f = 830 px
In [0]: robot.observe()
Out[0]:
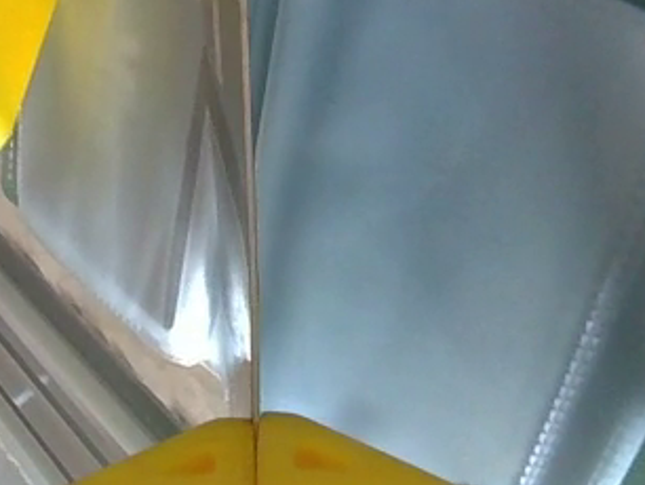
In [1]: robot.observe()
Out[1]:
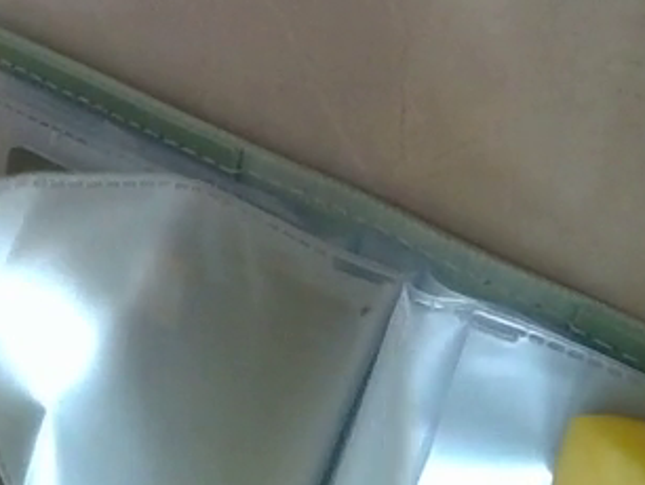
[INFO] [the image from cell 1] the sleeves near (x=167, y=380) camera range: 4.7 inches
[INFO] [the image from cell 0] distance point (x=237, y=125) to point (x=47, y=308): 5.6 inches
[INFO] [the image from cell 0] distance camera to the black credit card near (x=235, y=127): 4.8 inches
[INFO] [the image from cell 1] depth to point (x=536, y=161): 3.7 inches
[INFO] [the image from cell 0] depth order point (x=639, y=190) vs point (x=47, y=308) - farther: point (x=47, y=308)
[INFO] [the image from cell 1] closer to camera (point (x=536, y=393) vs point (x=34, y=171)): point (x=536, y=393)
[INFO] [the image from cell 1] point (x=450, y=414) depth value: 4.0 inches
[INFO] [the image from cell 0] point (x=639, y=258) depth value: 3.5 inches
